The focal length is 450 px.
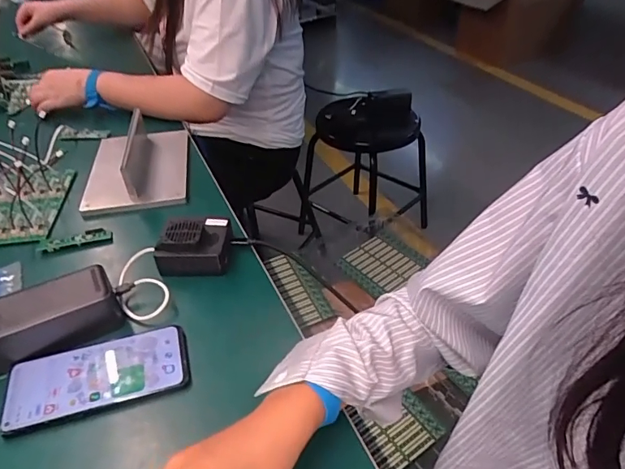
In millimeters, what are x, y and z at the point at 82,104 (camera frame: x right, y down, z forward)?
(-401, -227, 793)

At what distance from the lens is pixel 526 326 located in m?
0.295

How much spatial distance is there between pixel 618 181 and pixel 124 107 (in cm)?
78.7

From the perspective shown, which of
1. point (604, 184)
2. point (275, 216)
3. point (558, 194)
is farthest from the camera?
point (275, 216)

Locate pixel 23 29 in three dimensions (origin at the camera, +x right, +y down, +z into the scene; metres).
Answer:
(-0.686, -0.486, 1.078)

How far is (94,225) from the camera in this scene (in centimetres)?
59.1

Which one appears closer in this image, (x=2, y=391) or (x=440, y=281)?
(x=440, y=281)

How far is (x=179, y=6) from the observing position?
88.9 cm

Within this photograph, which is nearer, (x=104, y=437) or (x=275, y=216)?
(x=104, y=437)

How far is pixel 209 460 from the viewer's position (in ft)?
0.943

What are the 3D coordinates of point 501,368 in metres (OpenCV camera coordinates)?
(0.132, 0.094, 0.318)

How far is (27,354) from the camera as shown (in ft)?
1.412

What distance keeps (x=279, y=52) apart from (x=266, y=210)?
670 mm

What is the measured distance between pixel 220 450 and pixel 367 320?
0.515 feet

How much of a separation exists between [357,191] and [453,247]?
1.355 m

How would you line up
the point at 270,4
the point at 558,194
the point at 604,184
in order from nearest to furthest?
the point at 604,184
the point at 558,194
the point at 270,4

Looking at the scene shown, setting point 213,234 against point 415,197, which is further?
point 415,197

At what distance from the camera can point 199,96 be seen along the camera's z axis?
2.568 feet

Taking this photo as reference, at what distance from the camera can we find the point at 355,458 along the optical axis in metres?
0.356

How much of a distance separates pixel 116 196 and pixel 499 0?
2.117m

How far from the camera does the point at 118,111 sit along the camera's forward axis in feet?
2.649

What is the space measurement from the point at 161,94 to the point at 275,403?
63.4 centimetres

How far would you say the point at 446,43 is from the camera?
7.638 ft
